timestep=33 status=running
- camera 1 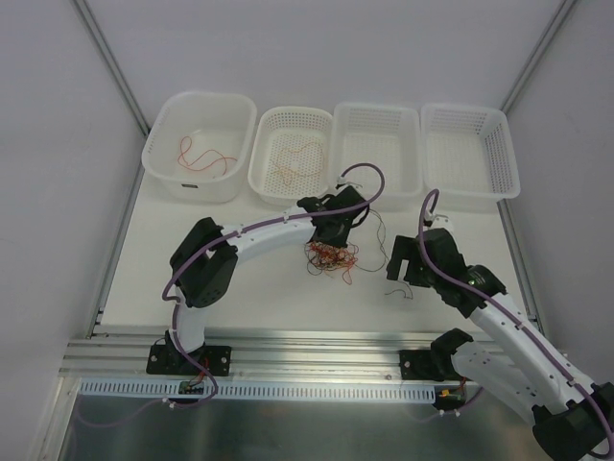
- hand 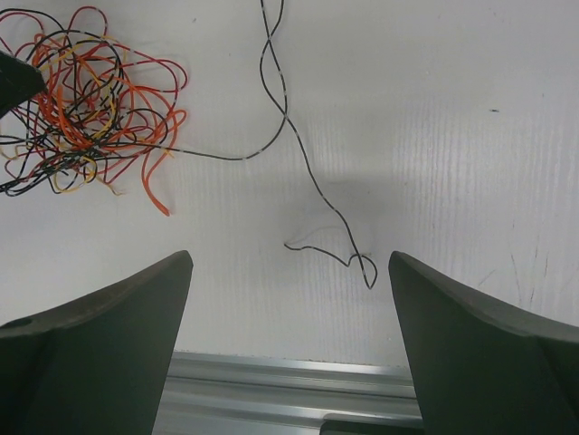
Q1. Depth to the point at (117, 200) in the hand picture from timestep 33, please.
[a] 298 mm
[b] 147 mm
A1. a

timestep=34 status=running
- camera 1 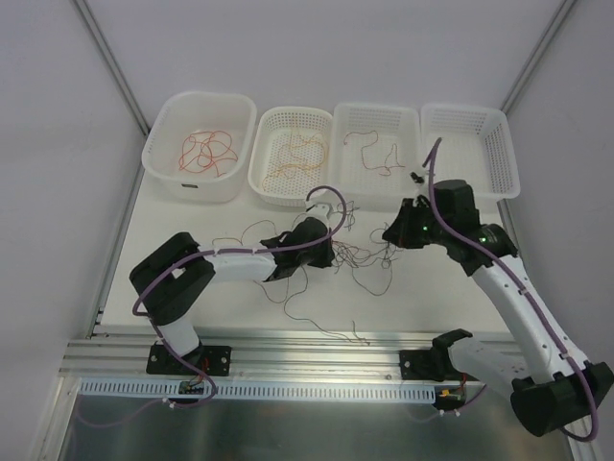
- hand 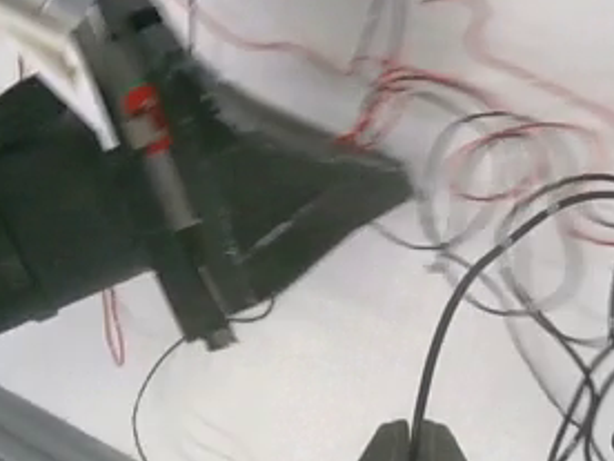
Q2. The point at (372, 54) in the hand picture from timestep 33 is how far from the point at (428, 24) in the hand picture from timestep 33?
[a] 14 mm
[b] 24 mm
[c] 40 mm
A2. c

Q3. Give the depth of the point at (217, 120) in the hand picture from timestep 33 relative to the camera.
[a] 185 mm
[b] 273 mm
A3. b

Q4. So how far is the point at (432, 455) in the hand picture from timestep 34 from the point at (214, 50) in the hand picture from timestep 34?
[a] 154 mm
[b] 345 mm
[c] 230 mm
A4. b

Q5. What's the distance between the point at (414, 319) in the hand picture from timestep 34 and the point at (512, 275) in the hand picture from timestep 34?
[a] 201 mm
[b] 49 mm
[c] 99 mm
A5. b

